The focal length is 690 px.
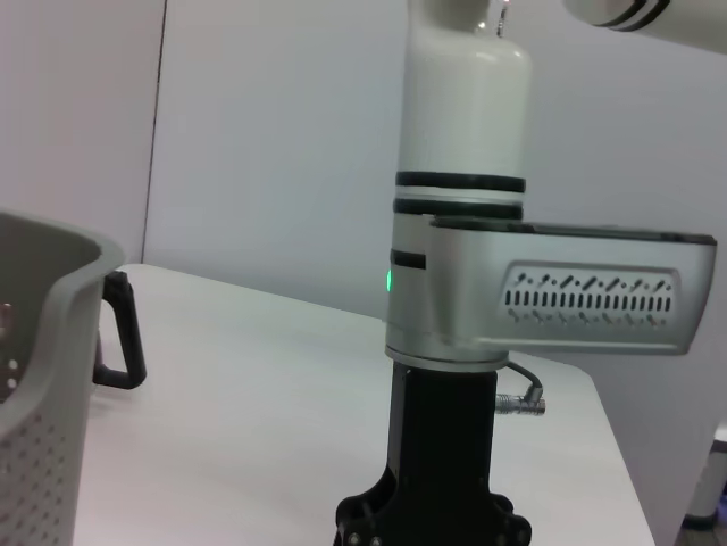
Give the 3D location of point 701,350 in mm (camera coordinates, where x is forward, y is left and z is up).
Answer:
(854, -422, -89)

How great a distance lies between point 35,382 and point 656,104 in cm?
75.6

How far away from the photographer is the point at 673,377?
867 millimetres

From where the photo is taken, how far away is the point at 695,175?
2.682 ft

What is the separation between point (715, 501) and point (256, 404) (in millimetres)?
1729

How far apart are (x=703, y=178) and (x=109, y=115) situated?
26.81 inches

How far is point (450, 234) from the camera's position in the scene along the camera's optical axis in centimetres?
28.5

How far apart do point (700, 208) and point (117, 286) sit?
67.0 centimetres

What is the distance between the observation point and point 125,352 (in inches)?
20.72

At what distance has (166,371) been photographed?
60.8 cm

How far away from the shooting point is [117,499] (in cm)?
43.7

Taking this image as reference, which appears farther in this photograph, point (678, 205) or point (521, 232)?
point (678, 205)

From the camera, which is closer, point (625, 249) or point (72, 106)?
point (625, 249)

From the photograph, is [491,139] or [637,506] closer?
[491,139]

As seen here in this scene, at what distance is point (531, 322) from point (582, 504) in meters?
0.309

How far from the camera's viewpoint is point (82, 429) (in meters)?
0.309

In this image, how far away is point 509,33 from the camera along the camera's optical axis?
2.626ft

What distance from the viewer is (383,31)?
0.808 m

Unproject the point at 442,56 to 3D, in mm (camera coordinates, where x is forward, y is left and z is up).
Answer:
(300, -37, 96)

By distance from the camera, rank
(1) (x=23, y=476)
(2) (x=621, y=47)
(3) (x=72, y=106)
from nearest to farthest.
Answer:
(1) (x=23, y=476) → (3) (x=72, y=106) → (2) (x=621, y=47)

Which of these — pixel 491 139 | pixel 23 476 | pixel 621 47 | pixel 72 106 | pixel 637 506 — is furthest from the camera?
pixel 621 47

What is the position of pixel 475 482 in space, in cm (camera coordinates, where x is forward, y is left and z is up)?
(31.4, -5.4, -9.3)

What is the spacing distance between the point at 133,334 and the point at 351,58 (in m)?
0.450
